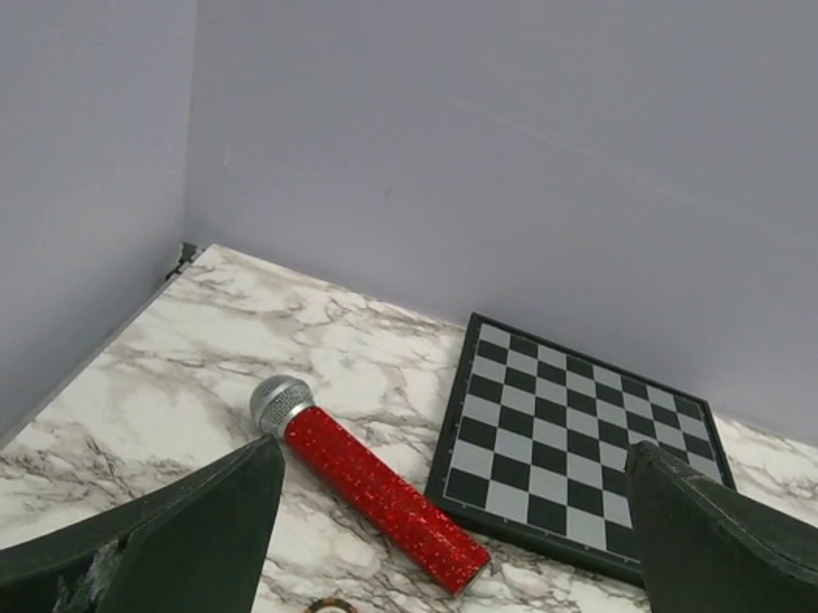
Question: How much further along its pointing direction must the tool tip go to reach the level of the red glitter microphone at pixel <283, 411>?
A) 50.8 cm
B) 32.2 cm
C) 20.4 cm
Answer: C) 20.4 cm

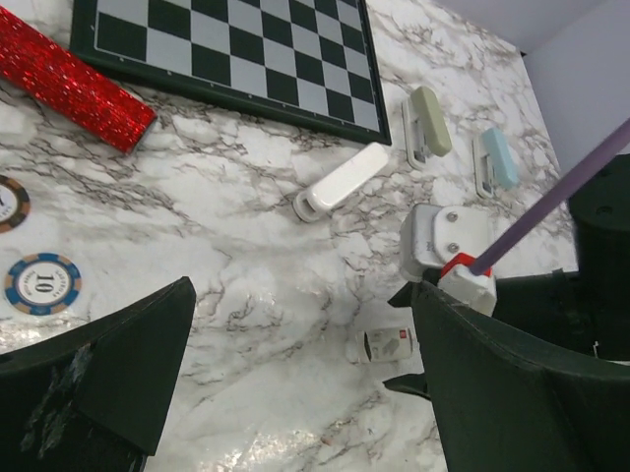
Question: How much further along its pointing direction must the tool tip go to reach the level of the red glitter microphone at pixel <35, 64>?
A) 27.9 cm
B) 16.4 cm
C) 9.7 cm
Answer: B) 16.4 cm

